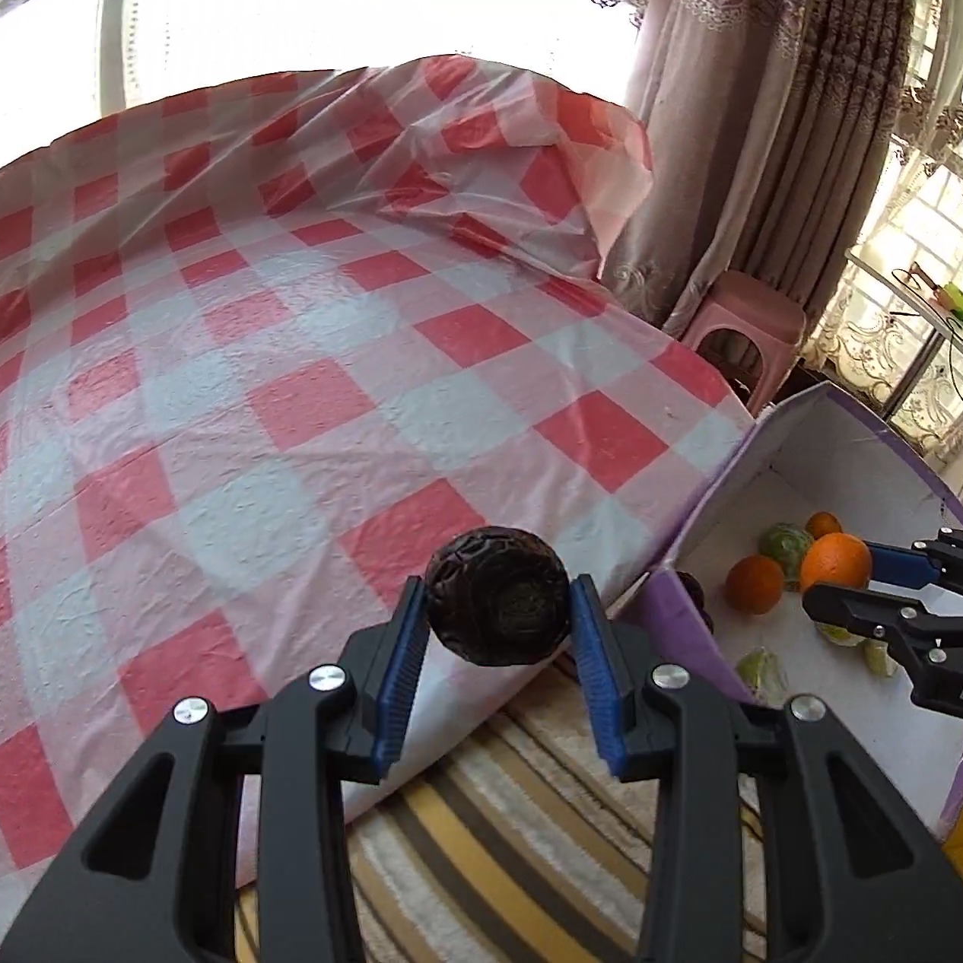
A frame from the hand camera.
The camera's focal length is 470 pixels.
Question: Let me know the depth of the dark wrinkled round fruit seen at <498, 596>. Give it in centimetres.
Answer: 11.2 cm

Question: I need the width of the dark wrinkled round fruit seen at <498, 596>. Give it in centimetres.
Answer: 3.6 cm

